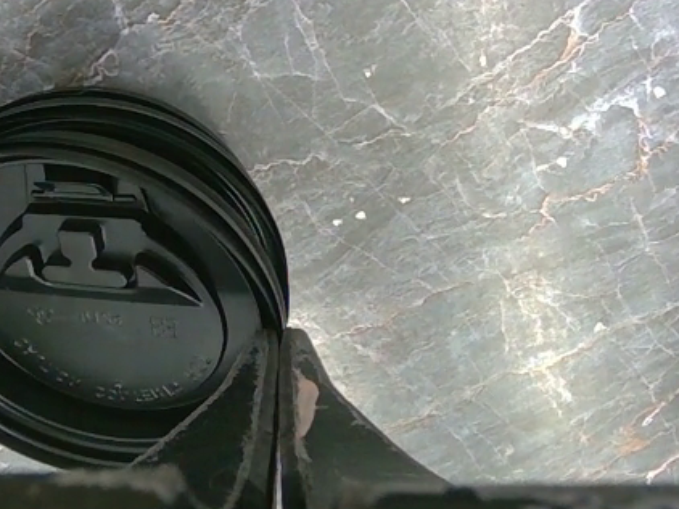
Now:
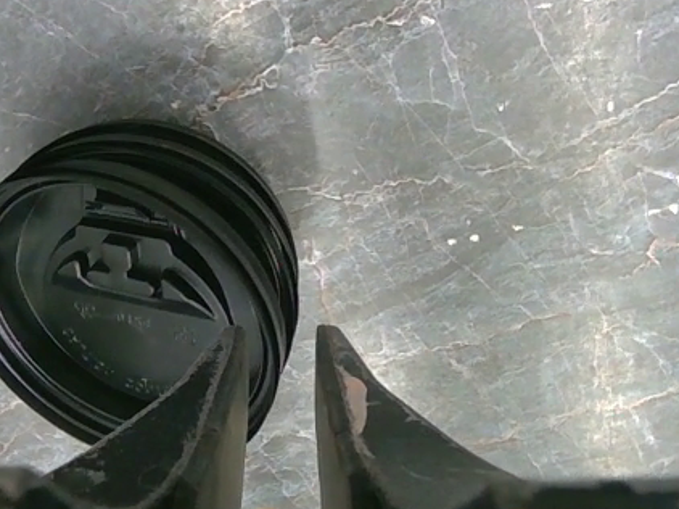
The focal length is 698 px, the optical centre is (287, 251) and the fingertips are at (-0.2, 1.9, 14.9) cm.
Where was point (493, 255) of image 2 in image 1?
[382, 231]
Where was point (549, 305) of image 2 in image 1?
[448, 276]
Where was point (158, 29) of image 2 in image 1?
out of view
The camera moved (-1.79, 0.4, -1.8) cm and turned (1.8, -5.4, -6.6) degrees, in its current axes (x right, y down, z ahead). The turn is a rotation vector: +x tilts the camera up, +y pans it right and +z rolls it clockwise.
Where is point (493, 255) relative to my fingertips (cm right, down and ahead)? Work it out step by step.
Match in image 1: (382, 231)
Lens distortion: small
Corrected for the turn = (382, 231) rotated by (-1.8, 5.4, 6.6) degrees = (450, 268)
Parallax in x = 450 - 493 = -43 px
Pixels from centre = 450 - 287 = 163 px
Depth = (focal length * move right - pixels from centre * move ahead) / parallax = (698 * (-1.79) - 163 * (-1.8)) / (-43) = (-1249.42 - (-293.4)) / (-43) = -956.02 / (-43) = 22.2 cm
Right of the camera = (x - centre x) * depth / focal length = (493 - 287) * 22.2 / 698 = 6.6 cm
Down from the camera = (y - centre y) * depth / focal length = (255 - 251) * 22.2 / 698 = 0.1 cm
Offset = (right, down, depth) - fingertips = (6.6, 0.1, 22.2) - (-0.2, 1.9, 14.9) = (6.8, -1.8, 7.3) cm
Would the fingertips close on that exact spot? no
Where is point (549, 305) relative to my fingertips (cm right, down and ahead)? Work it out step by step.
Match in image 1: (448, 276)
Lens distortion: small
Corrected for the turn = (448, 276) rotated by (-1.8, 5.4, 6.6) degrees = (514, 322)
Parallax in x = 514 - 549 = -35 px
Pixels from centre = 514 - 287 = 227 px
Depth = (focal length * move right - pixels from centre * move ahead) / parallax = (698 * (-1.79) - 227 * (-1.8)) / (-35) = (-1249.42 - (-408.6)) / (-35) = -840.82 / (-35) = 24.0 cm
Right of the camera = (x - centre x) * depth / focal length = (549 - 287) * 24.0 / 698 = 9.0 cm
Down from the camera = (y - centre y) * depth / focal length = (305 - 251) * 24.0 / 698 = 1.9 cm
Offset = (right, down, depth) - fingertips = (9.0, 1.9, 24.0) - (-0.2, 1.9, 14.9) = (9.2, 0.0, 9.1) cm
Would the fingertips close on that exact spot? no
